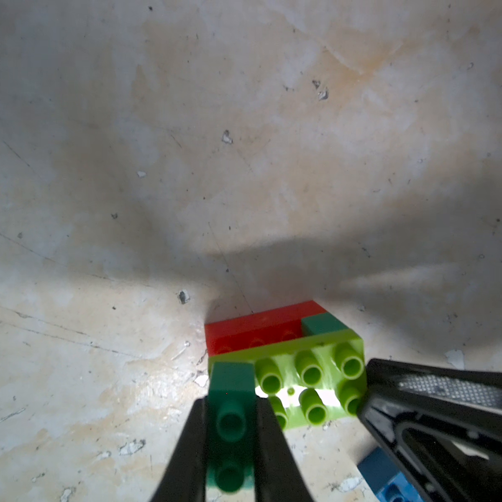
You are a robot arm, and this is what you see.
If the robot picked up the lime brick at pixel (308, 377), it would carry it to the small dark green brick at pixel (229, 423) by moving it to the left in the frame.
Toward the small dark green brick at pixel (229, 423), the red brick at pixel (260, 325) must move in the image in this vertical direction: down.
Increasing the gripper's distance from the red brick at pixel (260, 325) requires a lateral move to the left.
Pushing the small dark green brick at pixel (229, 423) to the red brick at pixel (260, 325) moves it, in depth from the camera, farther
